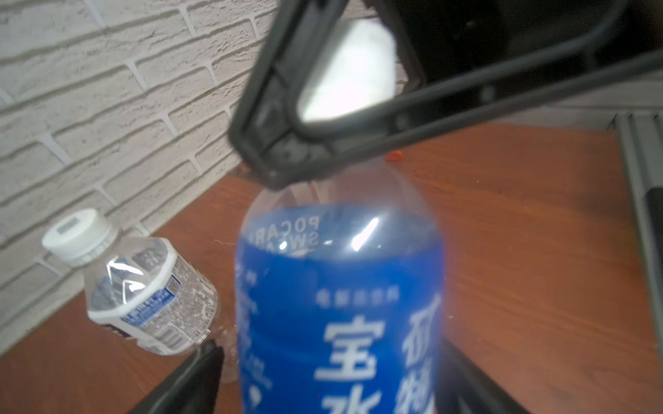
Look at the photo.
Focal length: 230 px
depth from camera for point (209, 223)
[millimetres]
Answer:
472 mm
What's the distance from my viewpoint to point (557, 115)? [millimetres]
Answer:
473 mm
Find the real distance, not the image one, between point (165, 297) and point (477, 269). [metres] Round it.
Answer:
0.33 m
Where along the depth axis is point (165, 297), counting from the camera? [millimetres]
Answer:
166 mm
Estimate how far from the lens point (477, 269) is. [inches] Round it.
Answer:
12 in
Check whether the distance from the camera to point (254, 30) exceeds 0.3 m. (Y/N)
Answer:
Y
